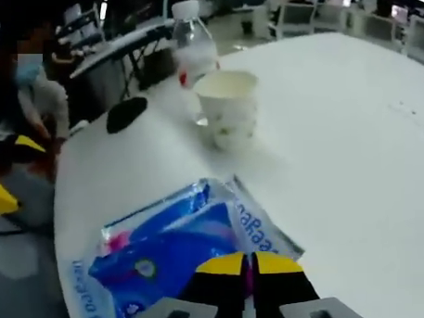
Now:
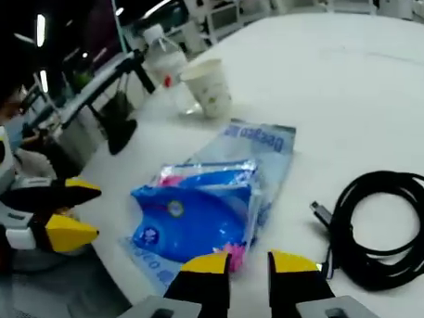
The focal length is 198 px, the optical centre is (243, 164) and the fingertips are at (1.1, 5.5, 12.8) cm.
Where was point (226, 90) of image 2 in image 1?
[248, 125]
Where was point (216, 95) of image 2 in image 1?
[232, 129]
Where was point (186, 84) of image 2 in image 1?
[198, 98]
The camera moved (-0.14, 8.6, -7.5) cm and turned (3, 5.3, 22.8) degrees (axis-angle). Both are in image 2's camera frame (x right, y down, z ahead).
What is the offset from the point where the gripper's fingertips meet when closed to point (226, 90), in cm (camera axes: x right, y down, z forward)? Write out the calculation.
Same point in image 1: (248, 125)
Lens distortion: too large to triangulate
Estimated depth ≈ 28.7 cm
Right of the camera ≈ -2.5 cm
Down from the camera ≈ -11.4 cm
From the fingertips = (right, down, depth) − fingertips = (-2.5, -11.4, 28.7) − (1.1, 5.5, 12.8) = (-3.6, -16.9, 15.9) cm
Is that point where the fingertips would close? no
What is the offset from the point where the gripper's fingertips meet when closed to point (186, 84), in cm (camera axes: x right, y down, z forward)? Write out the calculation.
Same point in image 1: (198, 98)
Lens distortion: too large to triangulate
Estimated depth ≈ 26.7 cm
Right of the camera ≈ -8.3 cm
Down from the camera ≈ -11.8 cm
From the fingertips = (right, down, depth) − fingertips = (-8.3, -11.8, 26.7) − (1.1, 5.5, 12.8) = (-9.4, -17.3, 13.9) cm
Is that point where the fingertips would close? no
